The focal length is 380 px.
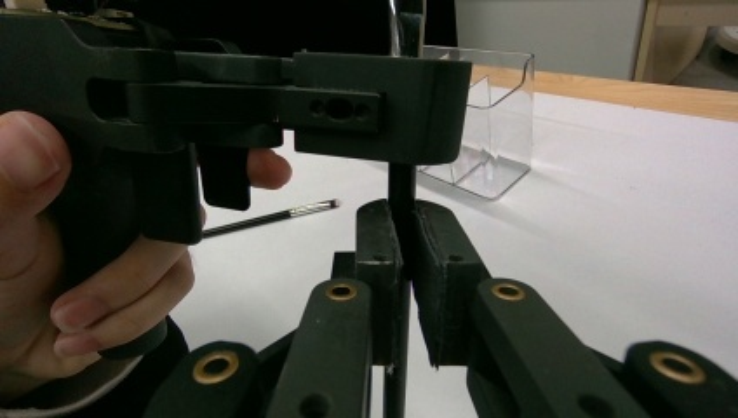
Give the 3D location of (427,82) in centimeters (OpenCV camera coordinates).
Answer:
(1.3, -2.7, 8.2)

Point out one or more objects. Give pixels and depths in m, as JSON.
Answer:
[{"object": "black handle", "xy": [401, 185], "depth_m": 0.087}]

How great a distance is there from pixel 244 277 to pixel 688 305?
0.997 ft

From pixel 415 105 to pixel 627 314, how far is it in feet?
0.681

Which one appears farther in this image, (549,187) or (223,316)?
(549,187)

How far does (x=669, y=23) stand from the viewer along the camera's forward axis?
117.3 centimetres

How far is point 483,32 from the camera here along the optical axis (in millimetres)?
1595

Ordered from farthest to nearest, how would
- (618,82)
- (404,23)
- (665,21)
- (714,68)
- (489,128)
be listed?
(714,68), (665,21), (618,82), (489,128), (404,23)

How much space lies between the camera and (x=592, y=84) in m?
0.462

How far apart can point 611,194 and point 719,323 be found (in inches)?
4.49

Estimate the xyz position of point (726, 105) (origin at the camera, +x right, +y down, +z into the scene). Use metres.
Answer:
(0.350, -0.101, 0.368)

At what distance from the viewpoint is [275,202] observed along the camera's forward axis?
397 millimetres

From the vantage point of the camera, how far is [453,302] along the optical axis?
7.2 centimetres

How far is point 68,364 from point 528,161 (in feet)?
1.077

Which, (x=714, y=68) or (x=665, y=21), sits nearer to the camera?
(x=665, y=21)

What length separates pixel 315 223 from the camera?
0.353 m

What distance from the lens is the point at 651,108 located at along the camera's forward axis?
0.392 meters

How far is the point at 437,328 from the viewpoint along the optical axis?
0.074 metres
